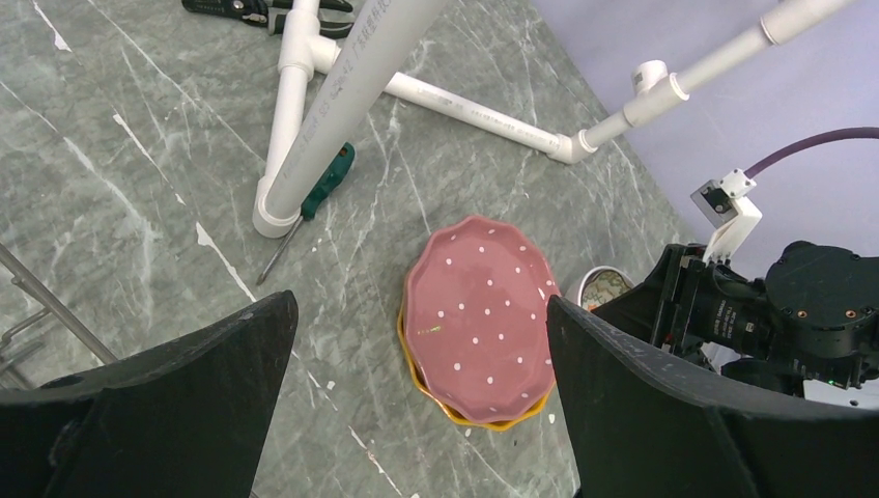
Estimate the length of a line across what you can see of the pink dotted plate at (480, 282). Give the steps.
Physical span ≈ 19.3 cm
Opposite edges: (475, 422), (487, 218)
Span in pixels = √((487 − 475)² + (422 − 218)²) = 204 px
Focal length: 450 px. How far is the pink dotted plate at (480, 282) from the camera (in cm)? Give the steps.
Depth = focal length × physical span / span in pixels = 450 × 19.3 / 204 = 42.6 cm
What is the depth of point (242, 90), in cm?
42.4
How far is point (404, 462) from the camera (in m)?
0.392
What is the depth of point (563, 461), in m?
0.471
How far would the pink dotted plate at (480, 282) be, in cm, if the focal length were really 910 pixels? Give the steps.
Depth = focal length × physical span / span in pixels = 910 × 19.3 / 204 = 86.1 cm
